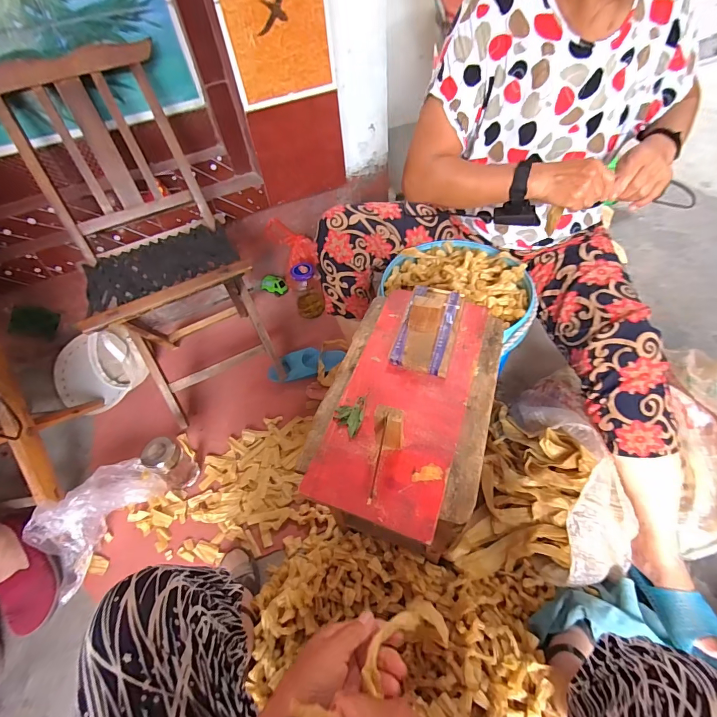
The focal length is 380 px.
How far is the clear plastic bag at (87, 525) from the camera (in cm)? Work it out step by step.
Edges: (165, 481), (57, 602)
True size ≈ 34.7 cm
Size in pixels = √((165 − 57)² + (602 − 481)²) = 162 px
Distance = focal length × true size / size in pixels = 380 × 34.7 / 162 = 81.4 cm
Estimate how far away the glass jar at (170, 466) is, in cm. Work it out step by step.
Edges: (148, 442), (195, 483)
True size ≈ 14.3 cm
Size in pixels = √((195 − 148)² + (483 − 442)²) = 62 px
Distance = focal length × true size / size in pixels = 380 × 14.3 / 62 = 87.6 cm
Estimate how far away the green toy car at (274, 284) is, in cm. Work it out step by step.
Edges: (260, 286), (288, 287)
True size ≈ 9.9 cm
Size in pixels = √((288 − 260)² + (287 − 286)²) = 28 px
Distance = focal length × true size / size in pixels = 380 × 9.9 / 28 = 134.4 cm
